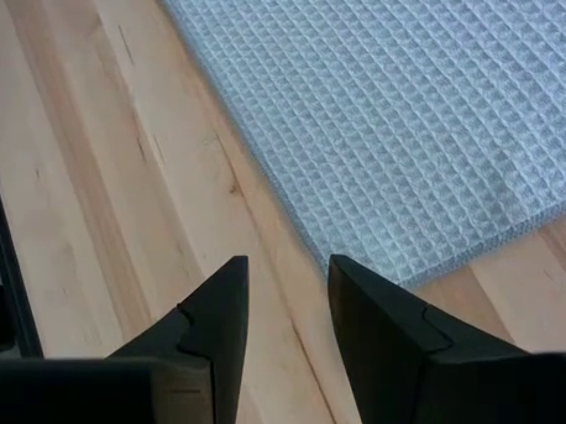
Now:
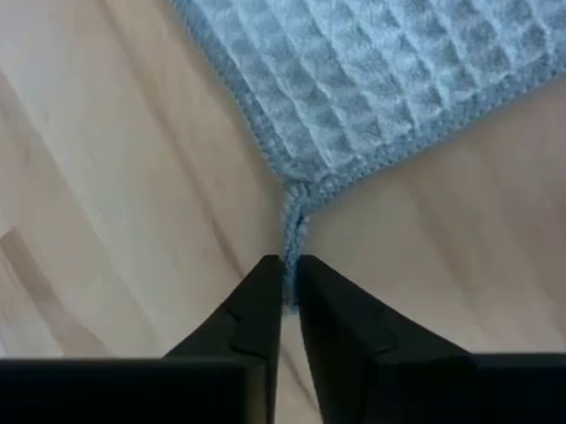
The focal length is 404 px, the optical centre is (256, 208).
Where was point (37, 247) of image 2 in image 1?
hidden
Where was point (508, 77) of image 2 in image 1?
[438, 264]
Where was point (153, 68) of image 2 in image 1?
[272, 240]
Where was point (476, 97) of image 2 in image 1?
[425, 271]
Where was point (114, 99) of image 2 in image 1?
[248, 251]
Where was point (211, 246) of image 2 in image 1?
[293, 334]
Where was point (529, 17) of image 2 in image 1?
[445, 241]
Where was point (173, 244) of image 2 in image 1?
[271, 331]
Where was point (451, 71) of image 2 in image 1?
[414, 259]
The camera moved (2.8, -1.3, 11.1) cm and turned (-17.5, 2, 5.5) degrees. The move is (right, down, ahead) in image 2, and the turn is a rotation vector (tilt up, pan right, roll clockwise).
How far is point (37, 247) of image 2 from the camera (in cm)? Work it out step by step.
In image 1: hidden, so can't triangulate
Depth ≈ 13.9 cm
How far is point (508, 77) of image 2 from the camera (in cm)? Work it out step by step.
In image 1: (438, 264)
Lens distortion: small
Without the rotation = (438, 264) rotated by (17.5, -2, -5.5) degrees = (422, 123)
Parallax in x = 422 - 508 = -86 px
Pixels from centre = 422 - 256 = 166 px
Depth = (focal length · move right - pixels from centre · move ahead) / parallax = (404 · 2.8 - 166 · 11.1) / (-86) = (1131.2 - 1842.6) / (-86) = -711.4 / (-86) = 8.3 cm
